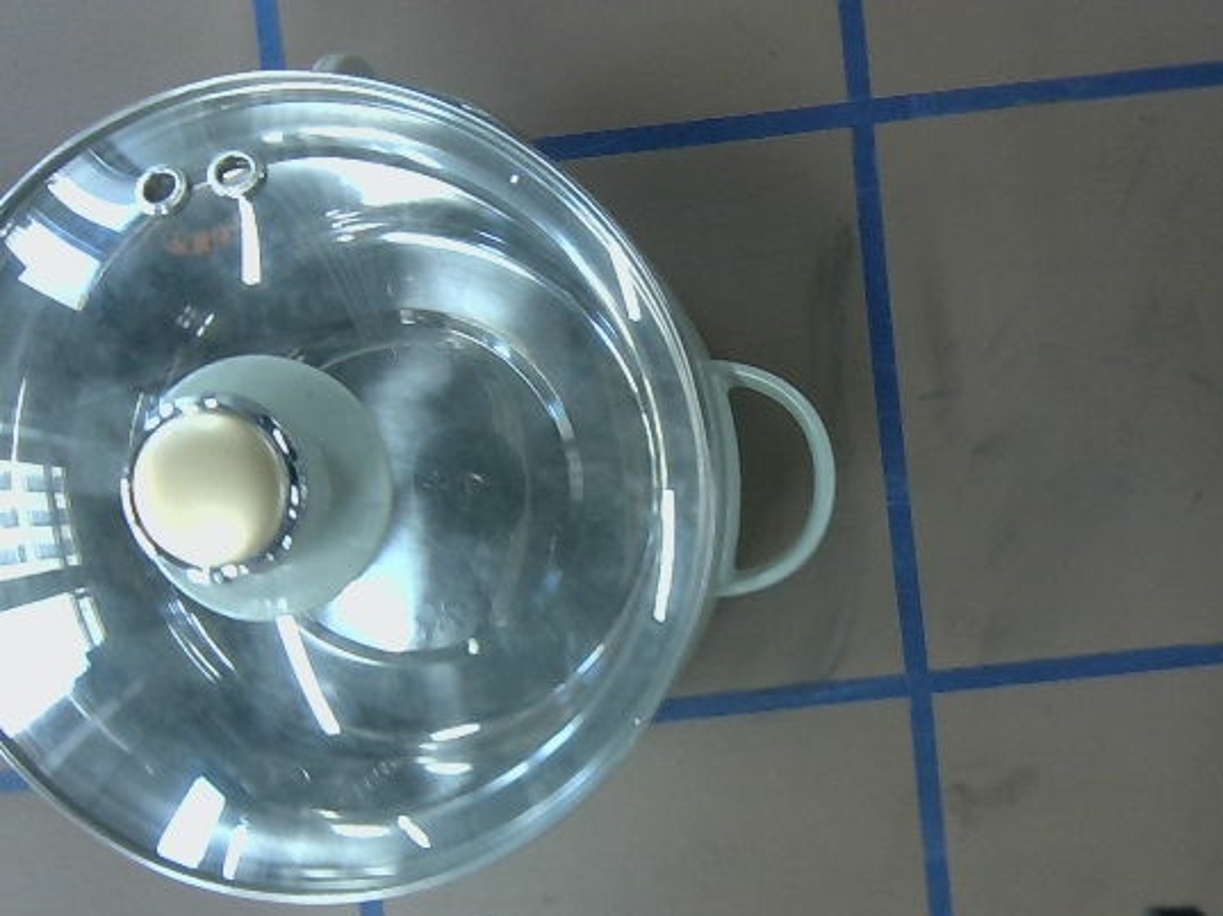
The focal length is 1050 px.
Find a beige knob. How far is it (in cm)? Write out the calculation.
Location: (210, 479)
Edge pixels: (133, 488), (288, 488)
Apparent span = 288 − 133 = 155 px
Physical span ≈ 3.7 cm
Depth = focal length × physical span ÷ apparent span = 1050 × 3.7 ÷ 155 = 25.1 cm
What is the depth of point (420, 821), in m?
0.324
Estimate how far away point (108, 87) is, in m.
0.433
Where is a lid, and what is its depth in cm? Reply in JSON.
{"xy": [360, 495], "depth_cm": 27.5}
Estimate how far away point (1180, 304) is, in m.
0.433
